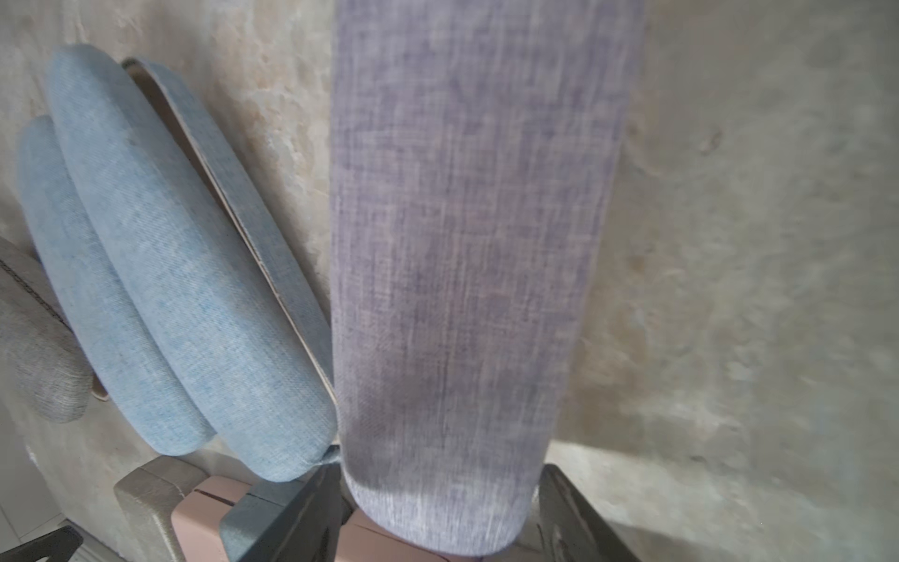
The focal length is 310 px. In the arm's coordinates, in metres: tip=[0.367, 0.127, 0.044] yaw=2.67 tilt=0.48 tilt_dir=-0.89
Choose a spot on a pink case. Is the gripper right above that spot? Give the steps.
Pink case: at (201, 510)
Going straight down, the gripper lands at: (470, 418)
Error right in the picture: about -0.166 m
Error up in the picture: about -0.098 m
Picture right, in the arm's axes = (cos(yaw), sin(yaw)) = (cos(2.67), sin(2.67)) = (-0.891, 0.454)
Picture up, in the arm's axes = (-sin(yaw), cos(yaw)) = (-0.454, -0.891)
Move = error right * picture right + error up * picture up = -0.166 * (-0.891, 0.454) + (-0.098) * (-0.454, -0.891) = (0.192, 0.012) m
New position = tip + move = (0.367, 0.127) + (0.192, 0.012) = (0.559, 0.139) m
Distance to move = sqrt(0.192^2 + 0.012^2) = 0.192 m
Lined up (within 0.02 m)? 0.192 >= 0.02, so no
